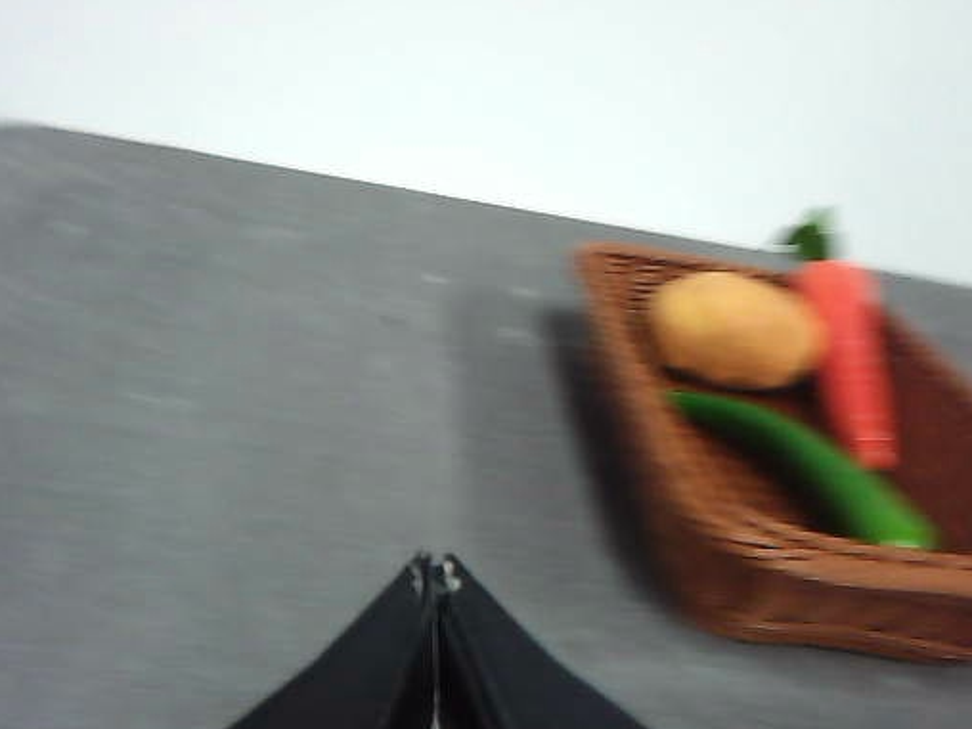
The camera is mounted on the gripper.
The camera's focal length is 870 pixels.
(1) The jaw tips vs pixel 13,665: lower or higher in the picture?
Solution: Higher
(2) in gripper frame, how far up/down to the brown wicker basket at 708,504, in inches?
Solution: 2.3 in down
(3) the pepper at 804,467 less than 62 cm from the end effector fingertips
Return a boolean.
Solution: True
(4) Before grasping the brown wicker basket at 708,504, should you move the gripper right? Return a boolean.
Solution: True
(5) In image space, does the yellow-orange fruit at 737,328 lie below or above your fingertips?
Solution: Above
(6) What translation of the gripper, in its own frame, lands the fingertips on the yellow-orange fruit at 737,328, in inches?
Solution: 6.3 in to the right; 2.0 in down; 13.1 in forward
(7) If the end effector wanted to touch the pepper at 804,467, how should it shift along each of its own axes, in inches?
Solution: 6.4 in to the right; 3.5 in down; 9.3 in forward
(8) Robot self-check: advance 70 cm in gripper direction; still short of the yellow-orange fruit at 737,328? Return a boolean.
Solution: False
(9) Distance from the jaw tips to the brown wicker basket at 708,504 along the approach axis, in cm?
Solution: 14.5 cm
